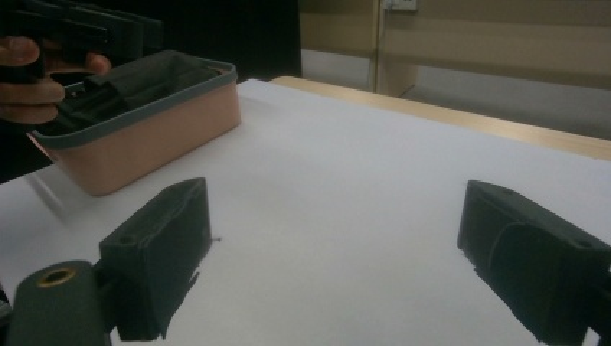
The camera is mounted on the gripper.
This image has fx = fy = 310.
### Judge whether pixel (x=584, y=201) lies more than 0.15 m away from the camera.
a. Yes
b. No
a

